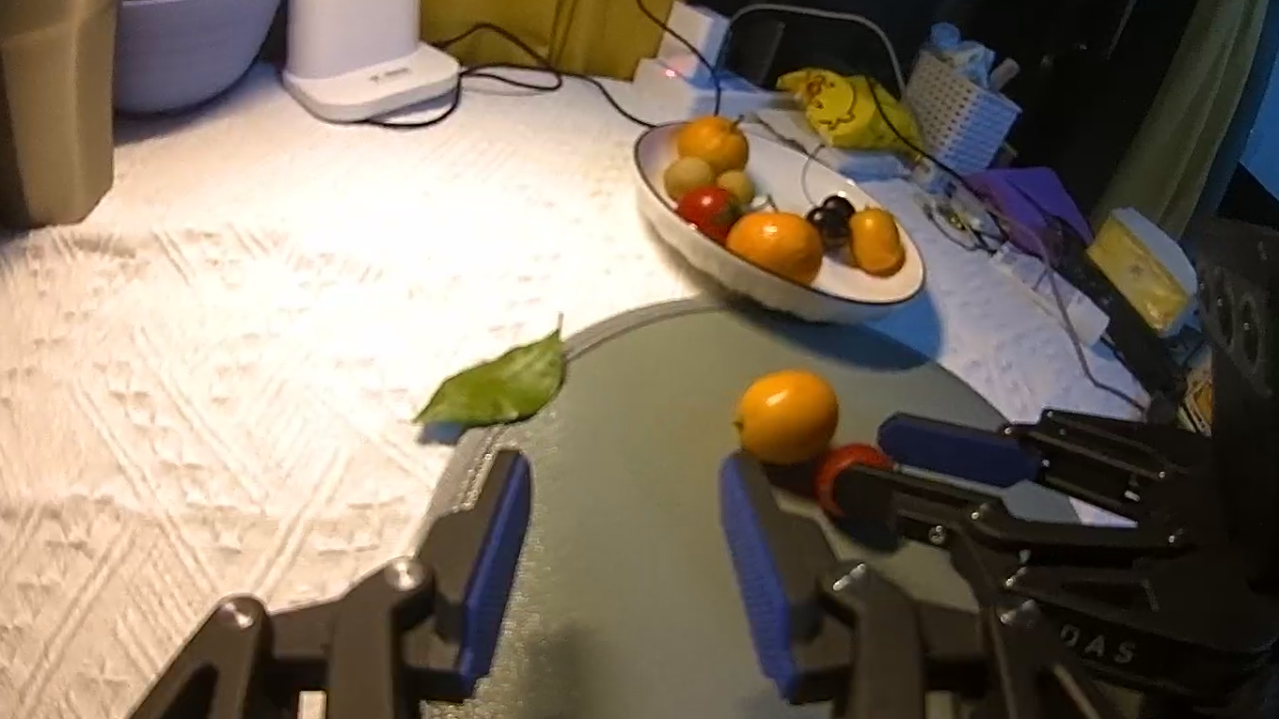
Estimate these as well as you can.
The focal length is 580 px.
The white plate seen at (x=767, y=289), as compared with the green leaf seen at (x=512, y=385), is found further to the right in the image.
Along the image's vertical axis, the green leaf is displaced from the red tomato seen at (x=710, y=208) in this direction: down.
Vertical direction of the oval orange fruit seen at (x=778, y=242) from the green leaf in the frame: up
